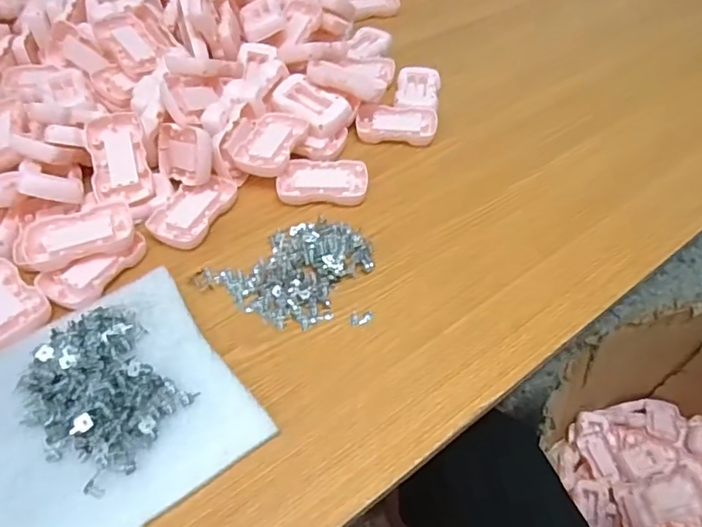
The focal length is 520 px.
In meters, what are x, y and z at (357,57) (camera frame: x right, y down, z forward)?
(0.008, -0.275, 0.698)

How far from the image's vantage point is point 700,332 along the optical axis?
0.866 metres

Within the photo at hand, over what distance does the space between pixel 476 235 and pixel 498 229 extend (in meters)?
0.023

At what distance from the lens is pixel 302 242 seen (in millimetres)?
474

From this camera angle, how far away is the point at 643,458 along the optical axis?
925mm

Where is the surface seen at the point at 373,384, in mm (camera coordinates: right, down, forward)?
(17, 90, 391)

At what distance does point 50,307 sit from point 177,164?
7.09 inches

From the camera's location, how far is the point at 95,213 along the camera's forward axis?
1.577 feet

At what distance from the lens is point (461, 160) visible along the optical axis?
1.853 ft

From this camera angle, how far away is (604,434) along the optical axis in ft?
3.099

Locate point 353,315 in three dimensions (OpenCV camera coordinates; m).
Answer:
(0.002, 0.042, 0.428)

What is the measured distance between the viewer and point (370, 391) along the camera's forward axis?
387 millimetres

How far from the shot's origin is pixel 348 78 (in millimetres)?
577

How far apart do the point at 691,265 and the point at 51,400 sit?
63.48 inches

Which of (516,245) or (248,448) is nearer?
(248,448)

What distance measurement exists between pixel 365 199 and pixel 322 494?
0.930ft

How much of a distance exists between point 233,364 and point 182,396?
4.3cm

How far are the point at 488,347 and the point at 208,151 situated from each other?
0.312 meters

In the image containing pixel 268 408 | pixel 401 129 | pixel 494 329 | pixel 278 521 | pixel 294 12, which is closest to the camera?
pixel 278 521

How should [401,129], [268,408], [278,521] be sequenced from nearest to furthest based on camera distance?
1. [278,521]
2. [268,408]
3. [401,129]

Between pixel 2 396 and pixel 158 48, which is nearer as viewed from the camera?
pixel 2 396

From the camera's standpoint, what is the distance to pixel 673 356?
0.937 meters

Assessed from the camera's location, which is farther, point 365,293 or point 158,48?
point 158,48
